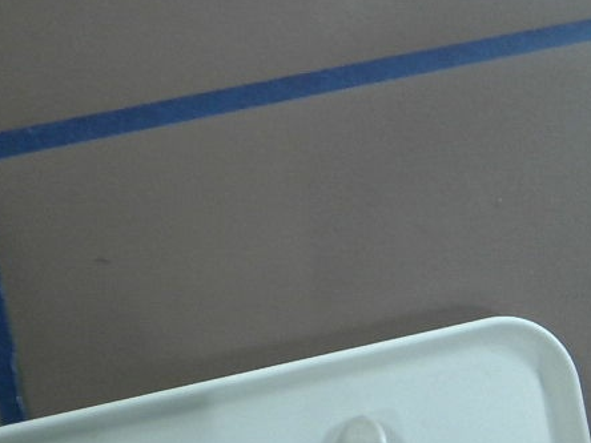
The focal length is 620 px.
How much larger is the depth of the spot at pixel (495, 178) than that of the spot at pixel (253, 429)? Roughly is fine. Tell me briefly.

Approximately 4cm.

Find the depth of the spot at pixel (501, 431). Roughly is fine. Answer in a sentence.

It's about 25cm away.

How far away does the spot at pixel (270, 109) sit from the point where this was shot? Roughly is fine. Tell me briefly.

Maybe 25cm.

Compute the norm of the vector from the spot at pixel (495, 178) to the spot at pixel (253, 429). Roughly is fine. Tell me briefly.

Around 15cm.

